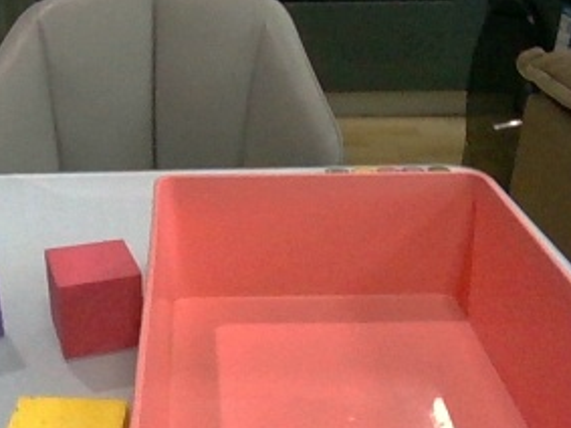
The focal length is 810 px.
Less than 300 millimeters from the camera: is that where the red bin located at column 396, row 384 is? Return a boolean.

False

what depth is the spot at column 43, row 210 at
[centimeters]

77.1

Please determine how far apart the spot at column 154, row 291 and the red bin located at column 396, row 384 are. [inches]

7.4

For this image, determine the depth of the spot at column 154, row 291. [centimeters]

45.6

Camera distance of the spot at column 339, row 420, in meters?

0.507

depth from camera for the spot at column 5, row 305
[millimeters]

611

